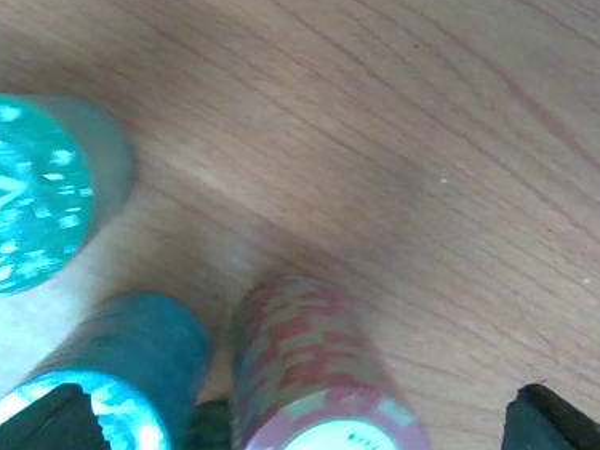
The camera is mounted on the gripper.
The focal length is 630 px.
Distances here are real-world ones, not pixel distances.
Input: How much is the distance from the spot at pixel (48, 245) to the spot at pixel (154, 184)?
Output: About 2.3 inches
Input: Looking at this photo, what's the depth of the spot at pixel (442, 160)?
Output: About 7.2 inches
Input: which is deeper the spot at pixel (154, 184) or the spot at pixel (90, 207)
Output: The spot at pixel (154, 184)
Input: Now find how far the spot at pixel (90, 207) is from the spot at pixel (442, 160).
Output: About 4.1 inches
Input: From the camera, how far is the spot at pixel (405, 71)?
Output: About 6.9 inches
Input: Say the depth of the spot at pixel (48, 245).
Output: About 4.7 inches
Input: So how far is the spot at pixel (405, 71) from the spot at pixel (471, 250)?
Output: About 2.3 inches
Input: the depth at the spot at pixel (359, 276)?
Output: About 7.4 inches
